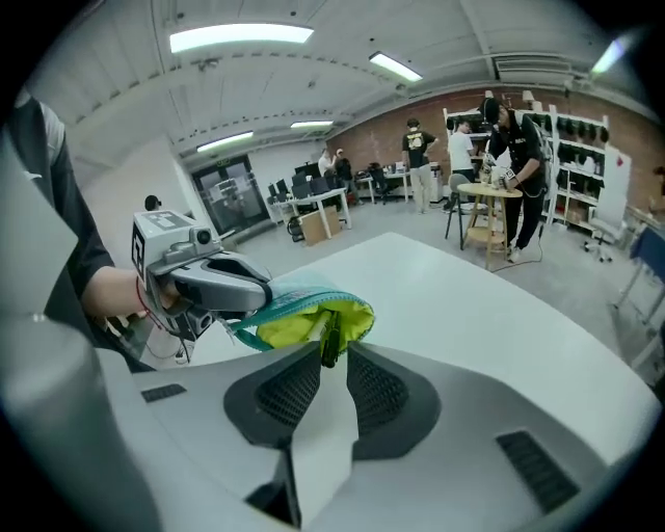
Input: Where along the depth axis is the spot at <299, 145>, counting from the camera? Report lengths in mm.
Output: 4842mm
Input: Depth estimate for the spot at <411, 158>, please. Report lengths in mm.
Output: 2293mm
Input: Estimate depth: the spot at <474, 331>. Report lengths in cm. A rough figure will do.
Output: 16cm
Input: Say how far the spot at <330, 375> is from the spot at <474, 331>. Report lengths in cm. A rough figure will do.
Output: 20cm
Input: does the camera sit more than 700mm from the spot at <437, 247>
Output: yes
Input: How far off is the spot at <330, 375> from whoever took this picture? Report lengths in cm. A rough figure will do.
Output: 18cm
